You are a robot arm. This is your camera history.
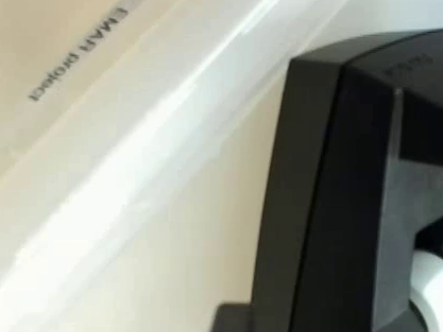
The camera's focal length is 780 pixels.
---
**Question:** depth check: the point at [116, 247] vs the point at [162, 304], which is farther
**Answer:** the point at [162, 304]

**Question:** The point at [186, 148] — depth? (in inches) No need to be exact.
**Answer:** 8 inches

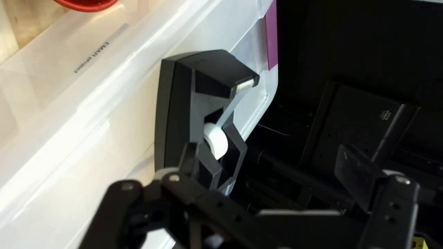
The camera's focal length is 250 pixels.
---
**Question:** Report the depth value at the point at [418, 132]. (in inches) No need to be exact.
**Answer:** 23 inches

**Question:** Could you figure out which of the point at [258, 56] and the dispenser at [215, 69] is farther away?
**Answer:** the point at [258, 56]

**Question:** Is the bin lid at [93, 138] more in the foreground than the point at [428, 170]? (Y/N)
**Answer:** Y

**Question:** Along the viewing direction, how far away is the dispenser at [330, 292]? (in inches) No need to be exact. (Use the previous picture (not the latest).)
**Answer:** 8 inches

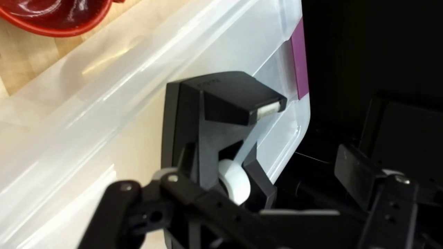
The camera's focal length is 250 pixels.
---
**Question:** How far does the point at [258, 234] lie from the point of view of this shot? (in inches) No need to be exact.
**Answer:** 3 inches

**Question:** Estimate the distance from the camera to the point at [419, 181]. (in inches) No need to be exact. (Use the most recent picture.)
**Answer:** 21 inches

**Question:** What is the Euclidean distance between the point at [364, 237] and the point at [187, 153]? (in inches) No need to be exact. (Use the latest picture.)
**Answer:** 4 inches

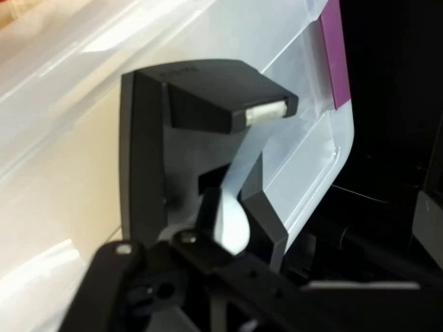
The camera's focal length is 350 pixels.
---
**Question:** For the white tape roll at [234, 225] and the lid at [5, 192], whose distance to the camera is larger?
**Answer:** the white tape roll

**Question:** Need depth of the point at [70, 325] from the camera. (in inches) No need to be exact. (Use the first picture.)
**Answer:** 8 inches

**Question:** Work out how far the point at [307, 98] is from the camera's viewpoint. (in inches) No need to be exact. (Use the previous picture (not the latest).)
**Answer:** 15 inches

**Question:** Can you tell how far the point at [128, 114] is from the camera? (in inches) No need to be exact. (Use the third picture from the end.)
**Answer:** 8 inches

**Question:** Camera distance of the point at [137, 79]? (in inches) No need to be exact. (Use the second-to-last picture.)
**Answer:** 6 inches

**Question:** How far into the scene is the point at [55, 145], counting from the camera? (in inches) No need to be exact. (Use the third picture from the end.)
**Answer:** 6 inches

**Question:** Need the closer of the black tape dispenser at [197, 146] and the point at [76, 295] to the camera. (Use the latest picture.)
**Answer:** the point at [76, 295]

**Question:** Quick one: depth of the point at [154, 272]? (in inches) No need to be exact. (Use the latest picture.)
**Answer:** 4 inches

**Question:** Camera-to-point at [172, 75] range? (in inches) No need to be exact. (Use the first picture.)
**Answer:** 7 inches

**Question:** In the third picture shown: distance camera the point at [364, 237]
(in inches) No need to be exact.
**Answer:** 3 inches

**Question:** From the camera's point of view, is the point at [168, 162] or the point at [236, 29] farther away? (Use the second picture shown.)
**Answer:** the point at [236, 29]

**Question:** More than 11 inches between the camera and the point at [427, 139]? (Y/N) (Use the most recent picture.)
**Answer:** Y

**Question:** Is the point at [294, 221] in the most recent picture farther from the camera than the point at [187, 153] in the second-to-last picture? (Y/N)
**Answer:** Y

